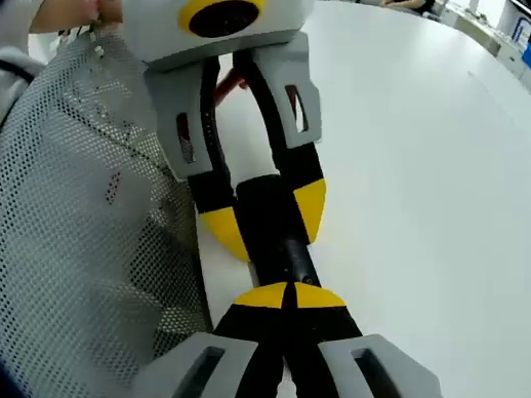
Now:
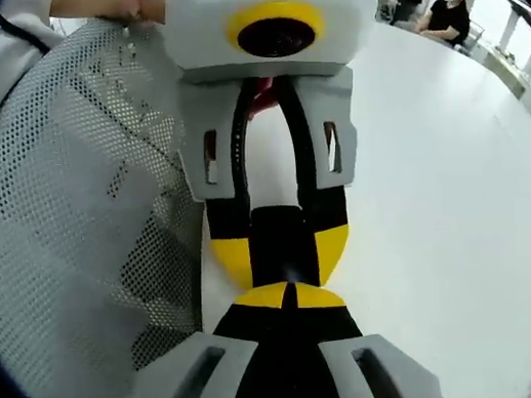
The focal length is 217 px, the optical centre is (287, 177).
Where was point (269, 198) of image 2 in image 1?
[250, 172]
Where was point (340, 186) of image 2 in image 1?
[310, 143]
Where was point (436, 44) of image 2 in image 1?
[403, 14]
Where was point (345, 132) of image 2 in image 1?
[308, 93]
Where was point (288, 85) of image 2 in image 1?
[247, 58]
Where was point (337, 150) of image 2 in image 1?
[303, 111]
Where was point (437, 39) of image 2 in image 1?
[404, 9]
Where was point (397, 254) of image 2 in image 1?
[385, 210]
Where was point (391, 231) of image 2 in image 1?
[375, 188]
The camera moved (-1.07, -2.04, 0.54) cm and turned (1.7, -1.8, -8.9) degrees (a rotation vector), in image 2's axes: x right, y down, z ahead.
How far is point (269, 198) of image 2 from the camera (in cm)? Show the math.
Same point in image 1: (250, 172)
Lens distortion: small
Without the rotation = (250, 172) rotated by (-1.7, 1.8, 8.9) degrees = (258, 173)
Shift in y = 173 - 198 = -25 px
Pixels from centre = 173 - 177 = -4 px
Depth = (focal length · move down - pixels from centre · move ahead) / shift = (217 · (-2.04) - (-4) · 0.54) / (-25) = (-442.68 - (-2.16)) / (-25) = -440.52 / (-25) = 17.6 cm
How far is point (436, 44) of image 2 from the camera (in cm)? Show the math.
Same point in image 1: (403, 14)
Lens distortion: too large to triangulate
Depth by eye ≈ 53.9 cm
